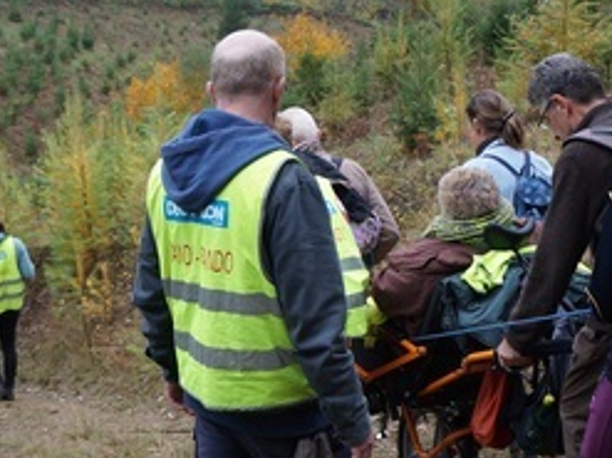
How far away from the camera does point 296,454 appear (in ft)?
10.3

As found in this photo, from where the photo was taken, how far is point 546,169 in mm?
5104

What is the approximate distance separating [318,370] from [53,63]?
1492 inches

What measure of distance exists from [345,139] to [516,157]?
11.6 m

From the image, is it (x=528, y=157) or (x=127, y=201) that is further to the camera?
(x=127, y=201)

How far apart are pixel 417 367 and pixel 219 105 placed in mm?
1925

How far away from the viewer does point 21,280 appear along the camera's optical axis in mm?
10753

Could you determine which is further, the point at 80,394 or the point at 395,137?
the point at 395,137

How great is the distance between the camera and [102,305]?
494 inches

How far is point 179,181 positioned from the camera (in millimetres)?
3171

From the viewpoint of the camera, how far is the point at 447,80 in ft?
49.4

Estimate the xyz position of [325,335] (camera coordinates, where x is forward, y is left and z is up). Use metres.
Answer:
(2.93, -0.06, -0.31)

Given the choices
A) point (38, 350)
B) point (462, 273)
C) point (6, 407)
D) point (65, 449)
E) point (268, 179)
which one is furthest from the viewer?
point (38, 350)

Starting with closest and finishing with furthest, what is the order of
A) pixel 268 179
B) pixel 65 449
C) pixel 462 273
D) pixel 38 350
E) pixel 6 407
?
pixel 268 179 < pixel 462 273 < pixel 65 449 < pixel 6 407 < pixel 38 350

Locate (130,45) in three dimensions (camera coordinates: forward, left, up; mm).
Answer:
(46759, 7766, 8153)

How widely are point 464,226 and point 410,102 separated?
9.52 metres

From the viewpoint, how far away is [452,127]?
507 inches

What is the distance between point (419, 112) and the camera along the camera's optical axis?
1373 centimetres

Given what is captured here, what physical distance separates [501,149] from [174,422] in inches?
206

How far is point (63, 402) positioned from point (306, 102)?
28.9 ft

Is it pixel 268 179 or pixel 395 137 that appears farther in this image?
pixel 395 137

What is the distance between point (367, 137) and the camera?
15926mm

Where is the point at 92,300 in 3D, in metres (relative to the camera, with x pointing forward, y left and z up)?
(12.75, 2.61, -0.90)
